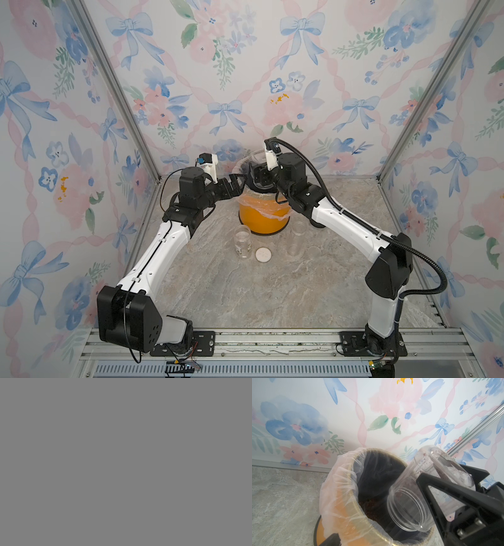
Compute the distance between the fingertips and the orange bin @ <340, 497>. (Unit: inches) 3.7 inches
